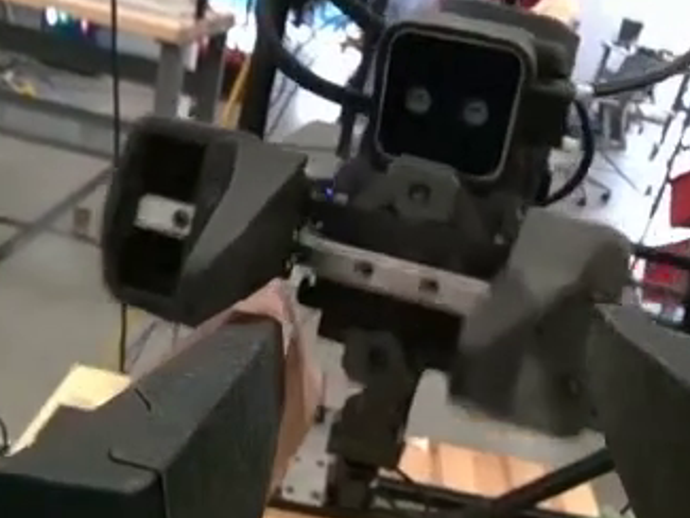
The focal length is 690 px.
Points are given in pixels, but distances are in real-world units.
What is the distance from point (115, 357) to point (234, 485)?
7.886ft

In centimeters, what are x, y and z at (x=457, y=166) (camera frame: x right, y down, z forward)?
(3.8, -3.1, 22.6)

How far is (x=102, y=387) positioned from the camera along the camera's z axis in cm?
97.0

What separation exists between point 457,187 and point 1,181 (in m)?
3.622

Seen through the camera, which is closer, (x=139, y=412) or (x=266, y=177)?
(x=139, y=412)

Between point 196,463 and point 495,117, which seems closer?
point 196,463

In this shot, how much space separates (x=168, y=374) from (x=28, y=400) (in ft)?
7.340

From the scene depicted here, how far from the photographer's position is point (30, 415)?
6.677 feet

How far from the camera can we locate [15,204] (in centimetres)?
319.5

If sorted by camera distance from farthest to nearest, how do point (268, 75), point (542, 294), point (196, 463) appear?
1. point (268, 75)
2. point (542, 294)
3. point (196, 463)

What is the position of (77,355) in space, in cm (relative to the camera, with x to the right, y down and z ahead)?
(-86.6, 31.1, 231.9)

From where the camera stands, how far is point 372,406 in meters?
0.789

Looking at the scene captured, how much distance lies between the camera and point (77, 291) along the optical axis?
8.772 ft

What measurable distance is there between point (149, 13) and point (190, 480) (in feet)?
8.386

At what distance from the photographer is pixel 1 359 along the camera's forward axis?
87.67 inches

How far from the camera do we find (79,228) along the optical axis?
3.082 m

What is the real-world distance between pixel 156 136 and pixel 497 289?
119 mm

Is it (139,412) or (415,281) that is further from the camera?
(415,281)

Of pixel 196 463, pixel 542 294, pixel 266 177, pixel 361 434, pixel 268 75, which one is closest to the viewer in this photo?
pixel 196 463

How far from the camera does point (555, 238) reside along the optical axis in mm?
188

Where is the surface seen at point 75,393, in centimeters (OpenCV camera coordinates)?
(-35.3, 17.6, 94.0)

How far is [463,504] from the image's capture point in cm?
88.0

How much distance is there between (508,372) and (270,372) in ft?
0.345
